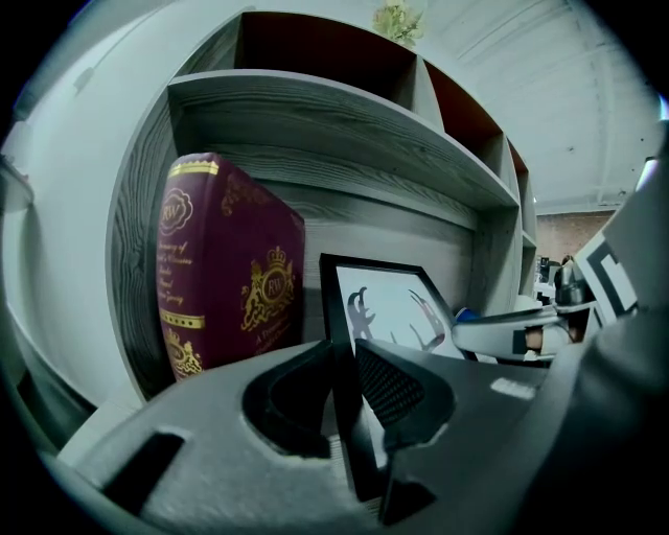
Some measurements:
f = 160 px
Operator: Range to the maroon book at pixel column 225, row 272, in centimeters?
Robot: 7.7 cm
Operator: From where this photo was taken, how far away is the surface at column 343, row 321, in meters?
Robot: 0.121 m
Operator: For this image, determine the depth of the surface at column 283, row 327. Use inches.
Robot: 6.4 in
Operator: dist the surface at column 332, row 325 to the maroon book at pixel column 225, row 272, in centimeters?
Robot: 8.3 cm
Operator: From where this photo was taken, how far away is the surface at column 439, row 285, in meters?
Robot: 0.317 m
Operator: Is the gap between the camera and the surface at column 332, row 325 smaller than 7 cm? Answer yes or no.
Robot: No
